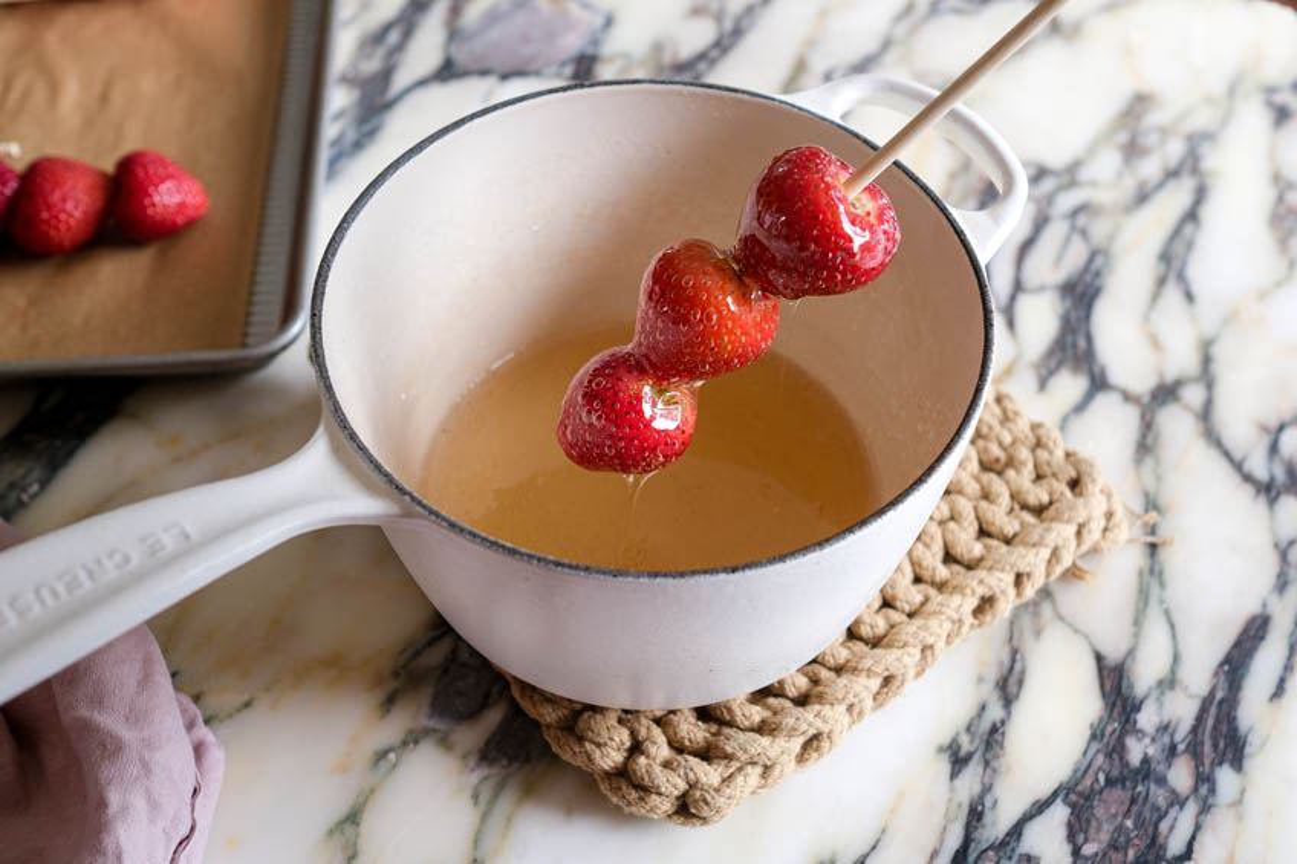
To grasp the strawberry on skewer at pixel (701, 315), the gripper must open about 3 centimetres.
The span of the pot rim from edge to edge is 16 centimetres.
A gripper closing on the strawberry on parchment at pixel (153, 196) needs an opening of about 3 centimetres.
